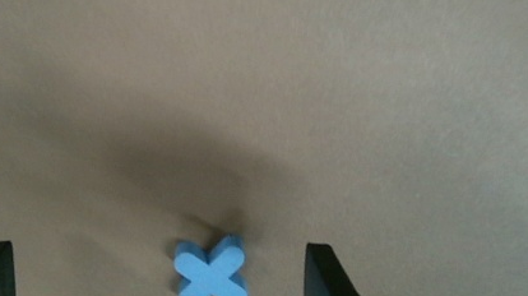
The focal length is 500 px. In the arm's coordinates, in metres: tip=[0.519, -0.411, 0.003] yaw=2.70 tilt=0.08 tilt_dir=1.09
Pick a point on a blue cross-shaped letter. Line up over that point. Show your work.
Blue cross-shaped letter: at (211, 274)
Going straight down, the gripper lands at: (161, 255)
Error right in the picture ≈ 0.017 m
Error up in the picture ≈ -0.004 m
Picture right, in the arm's axes = (cos(yaw), sin(yaw)) = (cos(2.70), sin(2.70)) = (-0.904, 0.427)
Picture up, in the arm's axes = (-sin(yaw), cos(yaw)) = (-0.427, -0.904)
Move = error right · picture right + error up · picture up = 0.017 · (-0.904, 0.427) + (-0.004) · (-0.427, -0.904) = (-0.014, 0.011) m
Target = tip + move = (0.519, -0.411) + (-0.014, 0.011) = (0.505, -0.400) m
Distance to move = √((-0.014)² + 0.011²) = 0.018 m
Lined up before moving (within 0.02 m)? 0.018 < 0.02, so yes
